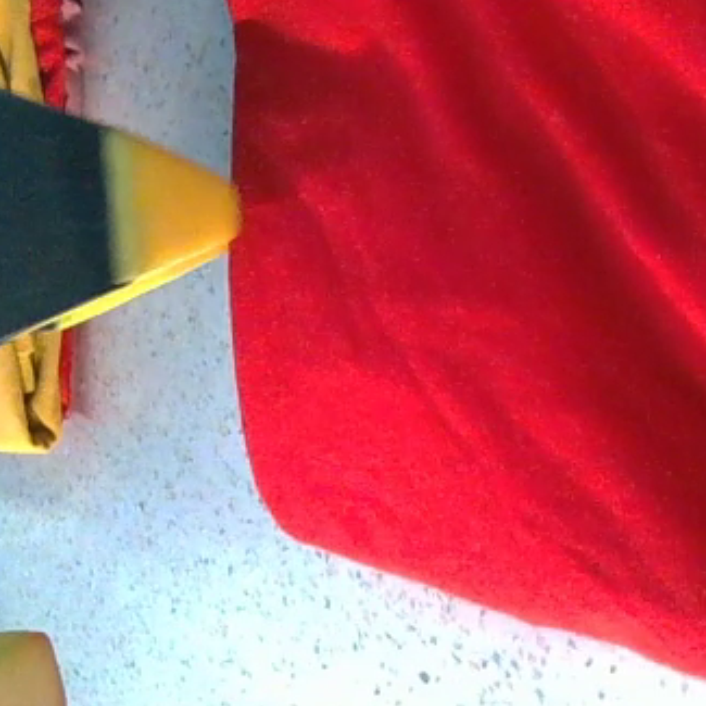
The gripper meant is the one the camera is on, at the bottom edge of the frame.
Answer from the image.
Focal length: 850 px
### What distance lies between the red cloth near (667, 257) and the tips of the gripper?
around 100 millimetres

